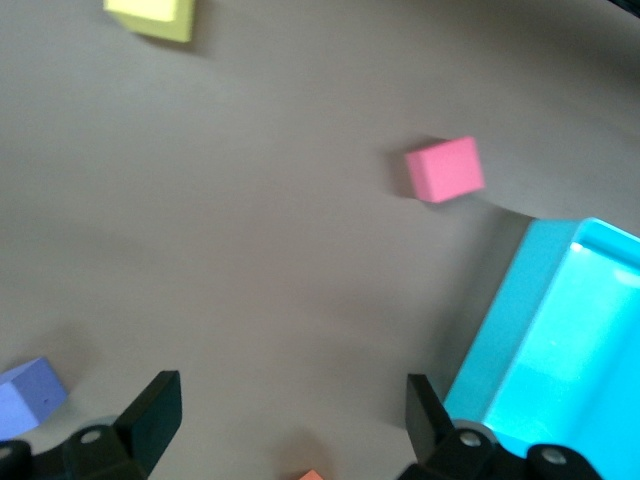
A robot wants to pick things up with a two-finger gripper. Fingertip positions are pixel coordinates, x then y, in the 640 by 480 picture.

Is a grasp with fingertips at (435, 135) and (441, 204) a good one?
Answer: Yes

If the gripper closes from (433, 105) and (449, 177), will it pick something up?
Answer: No

